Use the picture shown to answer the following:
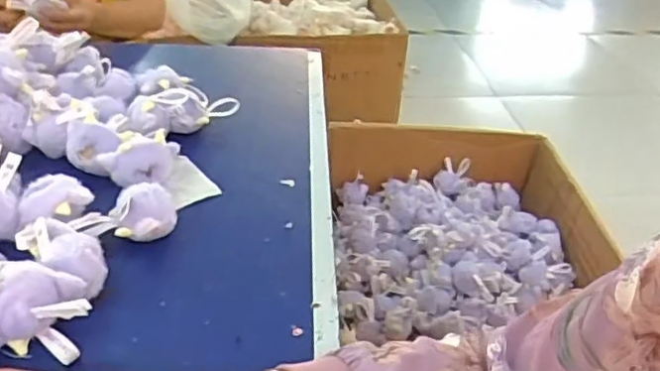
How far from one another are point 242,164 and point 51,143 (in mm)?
194

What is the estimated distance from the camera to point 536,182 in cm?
126.2

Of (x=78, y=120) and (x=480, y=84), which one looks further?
(x=480, y=84)

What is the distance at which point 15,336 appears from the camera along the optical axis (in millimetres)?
430

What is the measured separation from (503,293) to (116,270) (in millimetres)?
739

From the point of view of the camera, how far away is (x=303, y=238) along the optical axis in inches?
21.96

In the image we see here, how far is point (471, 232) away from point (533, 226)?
0.147 metres

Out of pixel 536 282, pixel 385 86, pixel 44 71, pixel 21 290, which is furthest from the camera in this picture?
pixel 385 86

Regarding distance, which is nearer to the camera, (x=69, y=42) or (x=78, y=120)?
(x=78, y=120)

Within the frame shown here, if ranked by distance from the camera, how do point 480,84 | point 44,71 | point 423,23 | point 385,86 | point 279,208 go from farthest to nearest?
point 480,84
point 423,23
point 385,86
point 44,71
point 279,208

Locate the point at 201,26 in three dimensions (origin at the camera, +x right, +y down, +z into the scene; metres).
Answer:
(-0.328, -0.406, 1.583)

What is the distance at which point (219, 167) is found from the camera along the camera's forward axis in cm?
64.0

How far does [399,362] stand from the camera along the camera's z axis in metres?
0.367

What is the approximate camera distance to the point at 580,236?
44.09 inches

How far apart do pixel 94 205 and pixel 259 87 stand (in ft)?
1.001

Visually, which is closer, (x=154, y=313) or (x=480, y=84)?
(x=154, y=313)

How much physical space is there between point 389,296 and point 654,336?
79.2 centimetres

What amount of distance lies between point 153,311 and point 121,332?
3.0 cm

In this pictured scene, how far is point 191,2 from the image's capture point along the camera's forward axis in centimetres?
163.2

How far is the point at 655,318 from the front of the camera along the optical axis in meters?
0.303

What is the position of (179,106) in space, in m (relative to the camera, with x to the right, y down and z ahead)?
(-0.160, -0.084, 0.661)

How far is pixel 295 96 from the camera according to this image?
0.777m

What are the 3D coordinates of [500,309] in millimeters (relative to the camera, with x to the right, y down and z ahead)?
(289, 210, 1047)
